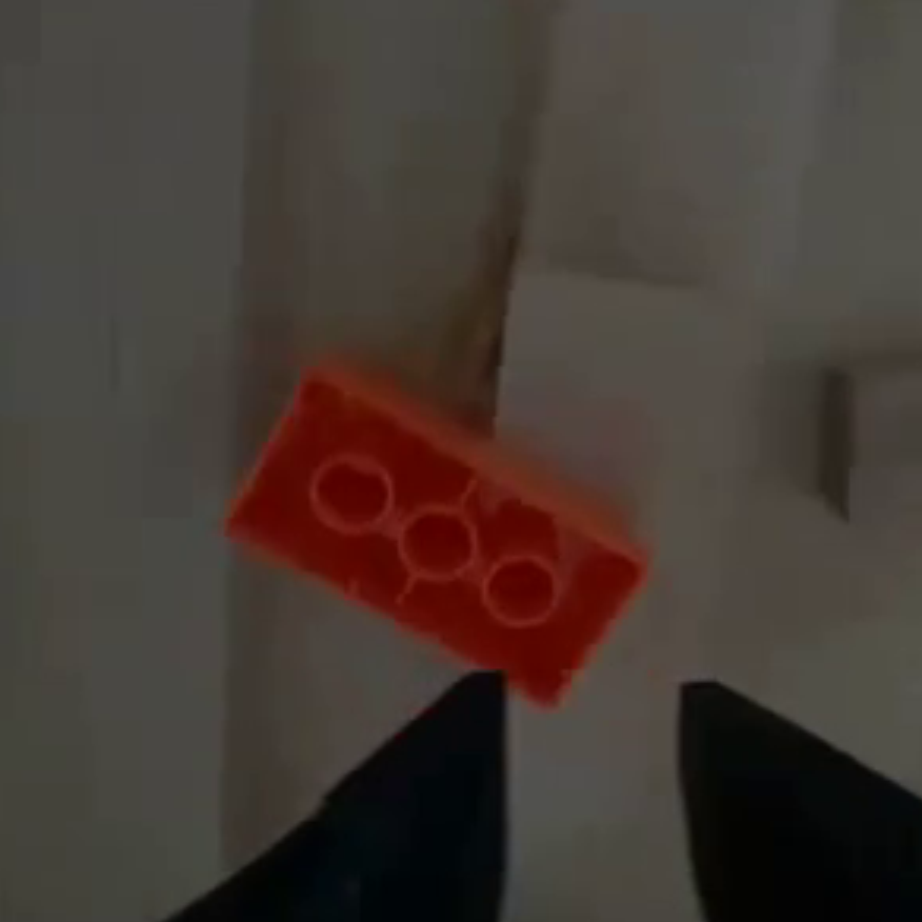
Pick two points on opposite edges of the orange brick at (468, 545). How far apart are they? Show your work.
Real size ≈ 6.2 cm
Opposite edges: (272, 439), (611, 623)
Size in pixels = √((611 - 272)² + (623 - 439)²) = 386 px
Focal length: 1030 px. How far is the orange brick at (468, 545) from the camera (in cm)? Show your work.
Depth = focal length × real size / size in pixels = 1030 × 6.2 / 386 = 16.5 cm
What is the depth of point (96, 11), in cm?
16.1
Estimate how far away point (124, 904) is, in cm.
21.4
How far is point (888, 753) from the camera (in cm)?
20.7
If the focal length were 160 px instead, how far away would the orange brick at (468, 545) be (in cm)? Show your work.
Depth = focal length × real size / size in pixels = 160 × 6.2 / 386 = 2.6 cm
